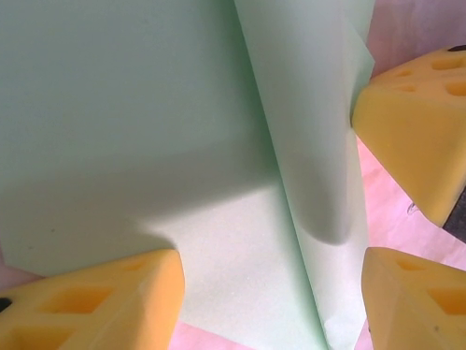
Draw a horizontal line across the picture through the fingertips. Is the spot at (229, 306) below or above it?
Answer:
below
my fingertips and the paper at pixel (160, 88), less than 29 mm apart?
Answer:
no
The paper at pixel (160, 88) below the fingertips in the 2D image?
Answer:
no
